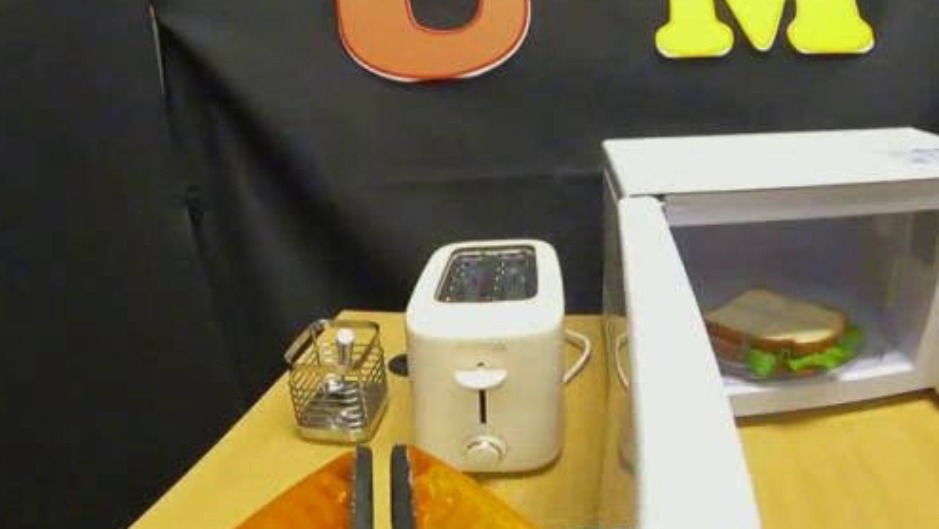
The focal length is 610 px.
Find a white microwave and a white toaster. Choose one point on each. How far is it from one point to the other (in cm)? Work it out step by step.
White microwave: pixel (744, 219), depth ≈ 36.9 cm
White toaster: pixel (481, 314), depth ≈ 40.9 cm
Gap across the image ≈ 19.5 cm
Depth gap = 40.9 - 36.9 = 4.0 cm
Total distance = sqrt(gap across the image^2 + depth gap^2) = sqrt(19.5^2 + 4.0^2) = 19.9 cm
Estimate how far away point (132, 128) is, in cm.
74.1
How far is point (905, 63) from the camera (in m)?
0.625
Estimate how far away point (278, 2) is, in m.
0.774
